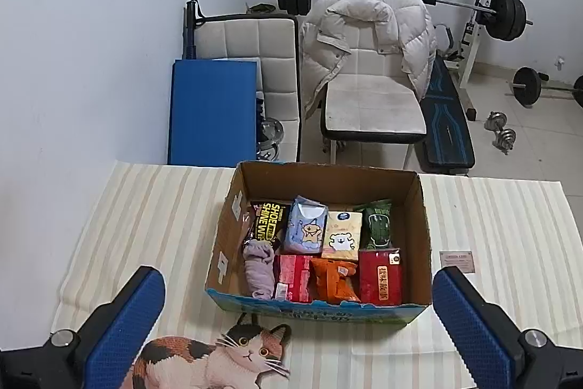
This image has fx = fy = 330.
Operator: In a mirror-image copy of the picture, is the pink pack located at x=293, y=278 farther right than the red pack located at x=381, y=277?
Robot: Yes.
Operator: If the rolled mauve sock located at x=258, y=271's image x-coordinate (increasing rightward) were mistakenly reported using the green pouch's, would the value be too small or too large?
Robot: Too large.
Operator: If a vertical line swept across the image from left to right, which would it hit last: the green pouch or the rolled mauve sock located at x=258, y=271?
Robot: The green pouch.
